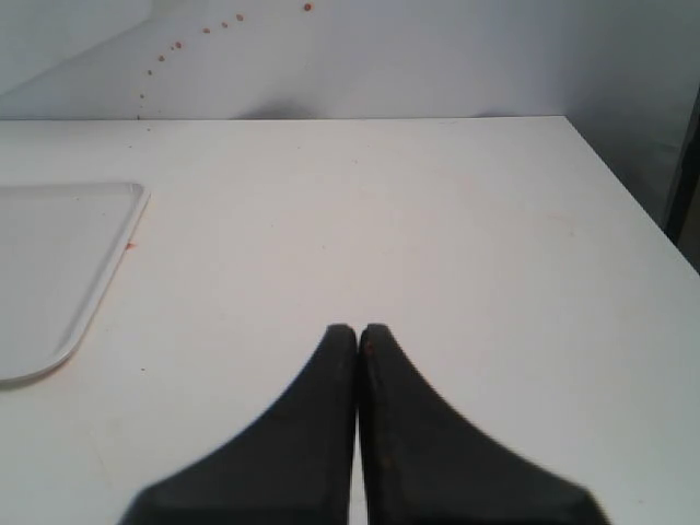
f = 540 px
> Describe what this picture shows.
A dark two-fingered gripper points over a mostly empty white surface, with a pale tray at the left and a row of small reddish-brown spots on the pale wall behind.
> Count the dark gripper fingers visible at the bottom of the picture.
Two gripper fingers
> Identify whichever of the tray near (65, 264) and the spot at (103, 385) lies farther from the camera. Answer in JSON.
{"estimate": "tray near (65, 264)"}
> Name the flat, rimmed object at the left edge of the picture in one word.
Tray
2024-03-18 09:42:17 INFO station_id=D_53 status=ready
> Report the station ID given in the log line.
D_53
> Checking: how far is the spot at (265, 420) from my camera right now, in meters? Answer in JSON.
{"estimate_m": 0.08}
